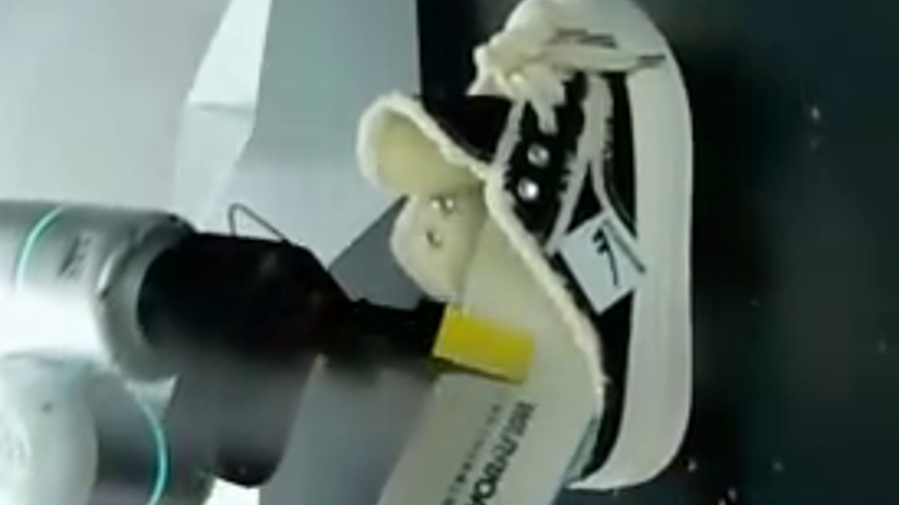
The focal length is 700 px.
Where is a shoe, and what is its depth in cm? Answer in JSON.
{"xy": [556, 165], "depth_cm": 27.9}
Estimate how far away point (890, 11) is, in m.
0.22
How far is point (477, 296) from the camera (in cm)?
29.9
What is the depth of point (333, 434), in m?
0.61
